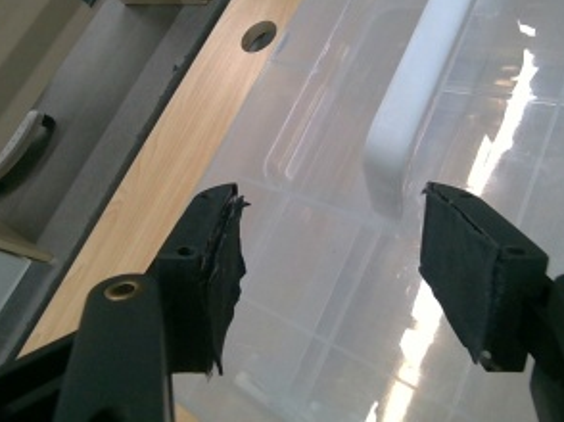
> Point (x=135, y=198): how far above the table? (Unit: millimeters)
0 millimeters
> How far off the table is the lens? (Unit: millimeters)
346 millimeters
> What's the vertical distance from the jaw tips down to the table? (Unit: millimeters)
243 millimeters
